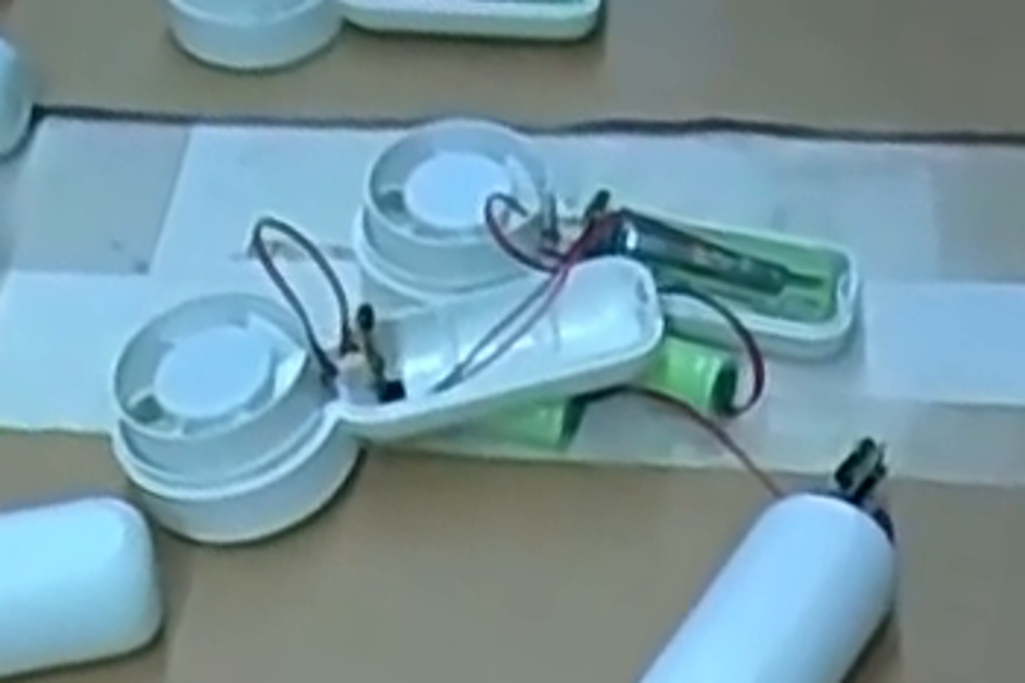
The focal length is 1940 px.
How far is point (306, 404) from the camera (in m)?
0.39
